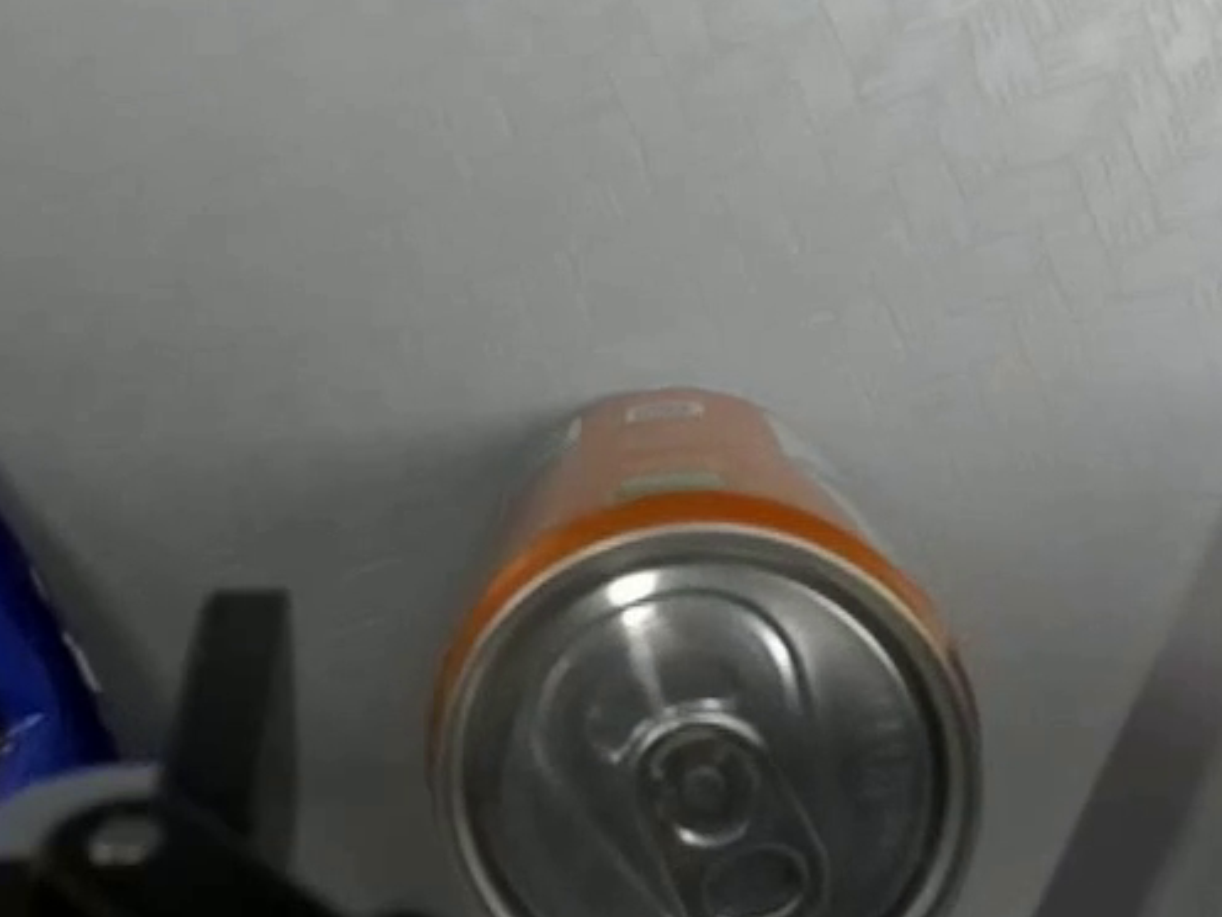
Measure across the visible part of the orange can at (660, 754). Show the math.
Real size ≈ 5.4 cm
Edge pixels: (484, 900), (893, 564)
Apparent size = √((893 - 484)² + (900 - 564)²) = 529 px
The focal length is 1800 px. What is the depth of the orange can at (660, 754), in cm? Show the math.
Depth = focal length · real size / apparent size = 1800 · 5.4 / 529 = 18.4 cm
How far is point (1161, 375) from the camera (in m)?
0.27
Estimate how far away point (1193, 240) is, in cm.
26.6
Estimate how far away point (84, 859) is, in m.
0.11
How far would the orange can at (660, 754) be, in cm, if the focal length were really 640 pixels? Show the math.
Depth = focal length · real size / apparent size = 640 · 5.4 / 529 = 6.5 cm
